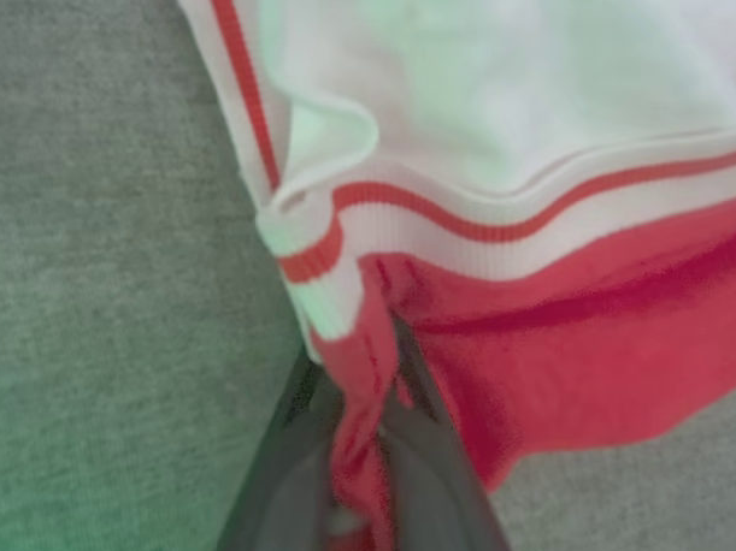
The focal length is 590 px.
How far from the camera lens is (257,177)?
81 mm

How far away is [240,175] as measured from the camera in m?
0.08

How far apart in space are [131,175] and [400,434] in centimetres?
4.9

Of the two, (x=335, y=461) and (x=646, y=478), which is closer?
(x=335, y=461)

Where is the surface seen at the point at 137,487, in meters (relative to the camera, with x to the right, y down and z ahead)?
(-0.030, 0.028, 0.079)

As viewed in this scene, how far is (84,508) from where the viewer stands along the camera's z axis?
0.08 meters

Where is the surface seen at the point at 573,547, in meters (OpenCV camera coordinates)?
(0.035, 0.046, 0.103)

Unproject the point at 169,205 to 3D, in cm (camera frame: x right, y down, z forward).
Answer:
(-2.7, -1.0, 8.0)

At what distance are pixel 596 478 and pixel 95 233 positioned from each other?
0.09 metres

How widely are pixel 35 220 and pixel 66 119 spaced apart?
0.046ft

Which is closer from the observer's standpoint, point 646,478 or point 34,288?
point 34,288

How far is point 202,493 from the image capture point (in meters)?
0.08

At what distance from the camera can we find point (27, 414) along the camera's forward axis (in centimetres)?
7.5

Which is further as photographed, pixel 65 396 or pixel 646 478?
pixel 646 478

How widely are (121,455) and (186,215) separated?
0.03 metres

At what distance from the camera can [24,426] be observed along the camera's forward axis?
0.245 ft

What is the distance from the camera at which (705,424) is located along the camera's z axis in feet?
0.37

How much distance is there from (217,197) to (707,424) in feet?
0.32

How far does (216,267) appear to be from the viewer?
81 mm

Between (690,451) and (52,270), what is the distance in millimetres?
111

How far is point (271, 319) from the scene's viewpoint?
8.4 cm
